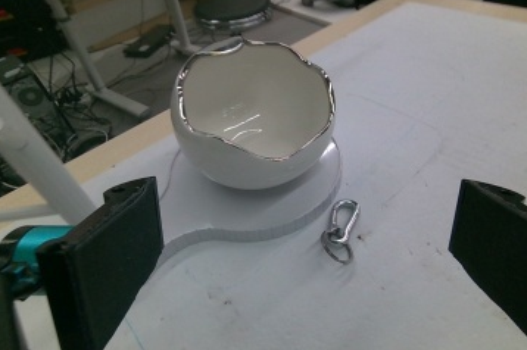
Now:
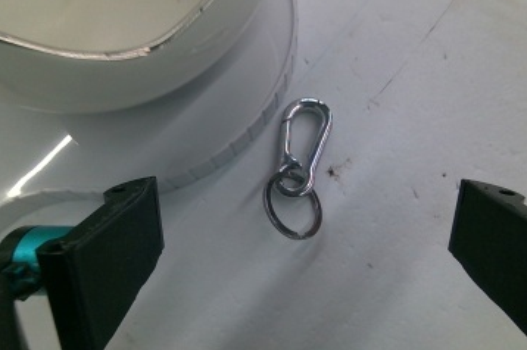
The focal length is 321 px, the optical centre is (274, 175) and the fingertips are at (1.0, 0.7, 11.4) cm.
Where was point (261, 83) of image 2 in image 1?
[322, 188]
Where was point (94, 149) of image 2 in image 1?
[231, 212]
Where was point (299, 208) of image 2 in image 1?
[340, 252]
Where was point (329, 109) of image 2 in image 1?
[358, 204]
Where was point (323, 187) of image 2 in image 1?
[354, 244]
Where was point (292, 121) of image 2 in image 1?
[337, 210]
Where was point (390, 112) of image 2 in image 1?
[394, 210]
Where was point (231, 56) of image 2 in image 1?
[307, 176]
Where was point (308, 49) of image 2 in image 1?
[347, 178]
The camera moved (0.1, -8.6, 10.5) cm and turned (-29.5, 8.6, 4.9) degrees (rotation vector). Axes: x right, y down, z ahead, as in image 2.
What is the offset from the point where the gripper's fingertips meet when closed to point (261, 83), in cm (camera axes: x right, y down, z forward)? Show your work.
Same point in image 1: (322, 188)
Lens distortion: small
Without the rotation = (322, 188) rotated by (29.5, -8.6, -4.9) degrees = (269, 8)
Shift in y = 8 - 83 = -75 px
Pixels from centre = 8 - 175 = -167 px
Depth = (focal length * move down - pixels from centre * move ahead) / shift = (321 * (-8.6) - (-167) * 10.5) / (-75) = (-2760.6 - (-1753.5)) / (-75) = -1007.1 / (-75) = 13.4 cm
Right of the camera = (x - centre x) * depth / focal length = (261 - 274) * 13.4 / 321 = -0.5 cm
Down from the camera = (y - centre y) * depth / focal length = (83 - 175) * 13.4 / 321 = -3.8 cm
From the fingertips = (right, down, depth) - fingertips = (-0.5, -3.8, 13.4) - (1.0, 0.7, 11.4) = (-1.5, -4.5, 2.0) cm
Would closing now pinch that exact spot? no
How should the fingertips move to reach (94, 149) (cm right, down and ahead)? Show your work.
Same point in image 1: (231, 212)
Lens distortion: small
Without the rotation = (231, 212) rotated by (29.5, -8.6, -4.9) degrees = (170, 44)
Shift in y = 44 - 149 = -105 px
Pixels from centre = 44 - 175 = -131 px
Depth = (focal length * move down - pixels from centre * move ahead) / shift = (321 * (-8.6) - (-131) * 10.5) / (-105) = (-2760.6 - (-1375.5)) / (-105) = -1385.1 / (-105) = 13.2 cm
Right of the camera = (x - centre x) * depth / focal length = (94 - 274) * 13.2 / 321 = -7.4 cm
Down from the camera = (y - centre y) * depth / focal length = (149 - 175) * 13.2 / 321 = -1.1 cm
From the fingertips = (right, down, depth) - fingertips = (-7.4, -1.1, 13.2) - (1.0, 0.7, 11.4) = (-8.4, -1.8, 1.8) cm
Would closing now pinch that exact spot? no
